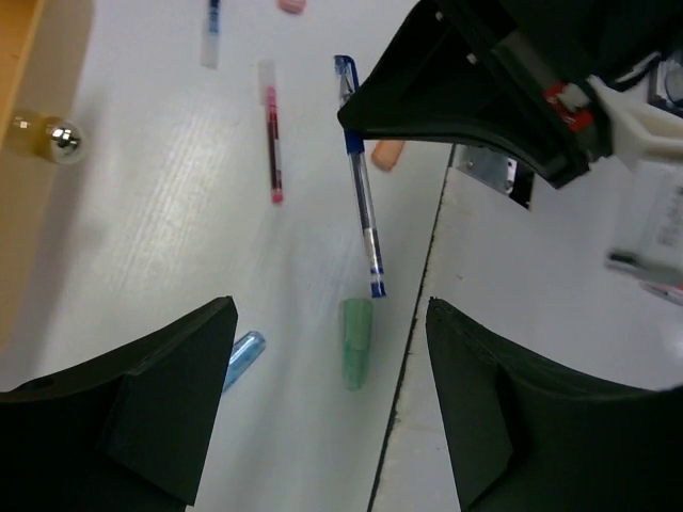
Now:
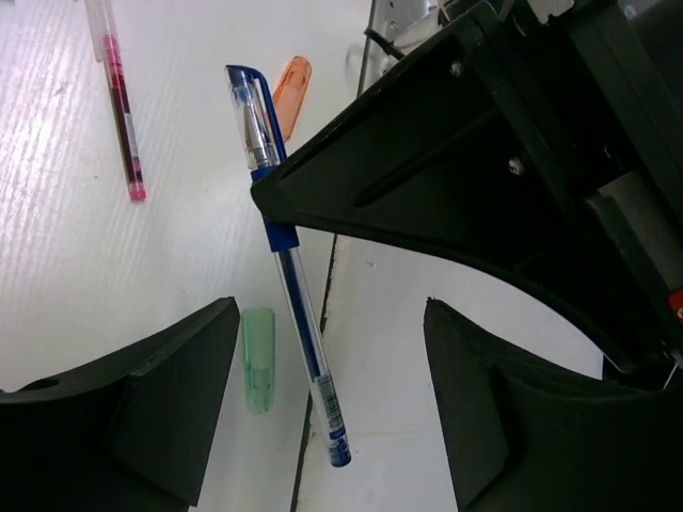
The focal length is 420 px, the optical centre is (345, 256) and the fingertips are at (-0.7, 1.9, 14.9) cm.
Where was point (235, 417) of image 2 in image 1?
[332, 392]
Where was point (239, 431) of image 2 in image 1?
[335, 405]
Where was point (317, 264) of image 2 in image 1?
[411, 269]
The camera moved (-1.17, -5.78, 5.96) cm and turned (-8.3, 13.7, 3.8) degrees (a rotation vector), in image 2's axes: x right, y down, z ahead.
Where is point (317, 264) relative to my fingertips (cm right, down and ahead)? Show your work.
Same point in image 1: (411, 269)
Lens distortion: small
Without the rotation = (411, 269) rotated by (8.3, -13.7, -3.8) degrees = (309, 207)
Disparity in y = 207 - 264 = -57 px
Pixels from centre = 207 - 256 = -49 px
Depth = (focal length * move down - pixels from centre * move ahead) / disparity = (420 * (-5.78) - (-49) * 5.96) / (-57) = (-2427.6 - (-292.04)) / (-57) = -2135.56 / (-57) = 37.5 cm
Right of the camera = (x - centre x) * depth / focal length = (317 - 345) * 37.5 / 420 = -2.5 cm
Down from the camera = (y - centre y) * depth / focal length = (264 - 256) * 37.5 / 420 = 0.7 cm
From the fingertips = (right, down, depth) - fingertips = (-2.5, 0.7, 37.5) - (-0.7, 1.9, 14.9) = (-1.8, -1.2, 22.6) cm
If I closed now, would that point be between the fingertips? no
